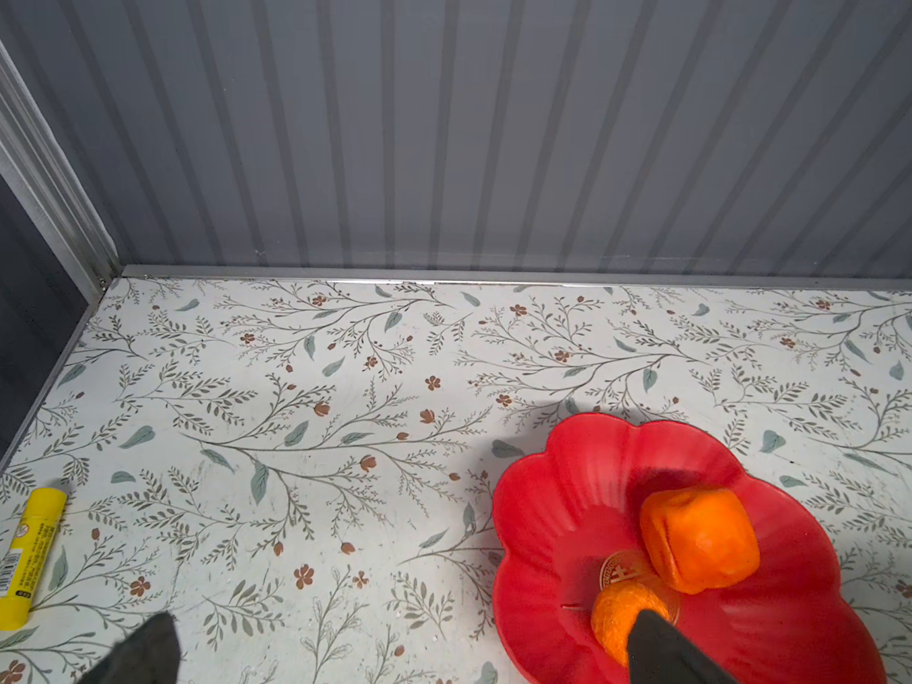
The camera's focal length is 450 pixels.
After a horizontal flip (left swapped with right), which half of the image would the small orange at (627, 598) be in, left or right?
A: right B: left
B
Camera's-eye view: which sideways move, right or left, would carry the gripper clear of the small orange at (627, 598)?
A: right B: left
B
